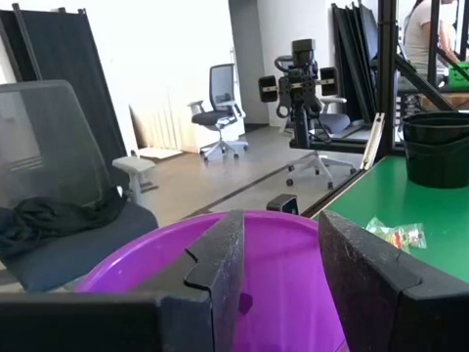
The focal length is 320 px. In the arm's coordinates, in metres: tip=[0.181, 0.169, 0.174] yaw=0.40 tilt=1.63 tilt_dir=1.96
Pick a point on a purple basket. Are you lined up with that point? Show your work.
Purple basket: pixel (290, 323)
Going straight down, the gripper lands: below the picture
Gap right in the picture ≈ 0.001 m
Gap up in the picture ≈ 0.104 m
Picture right, in the arm's axes = (cos(yaw), sin(yaw)) = (cos(0.40), sin(0.40)) = (0.921, 0.389)
Picture up, in the arm's axes = (-sin(yaw), cos(yaw)) = (-0.389, 0.921)
Move = gap right · picture right + gap up · picture up = 0.001 · (0.921, 0.389) + 0.104 · (-0.389, 0.921) = (-0.040, 0.096) m
Target = tip + move = (0.181, 0.169) + (-0.040, 0.096) = (0.141, 0.265) m
Distance to move = √((-0.040)² + 0.096²) = 0.104 m
Lined up (within 0.02 m)? 0.104 ≥ 0.02, so no
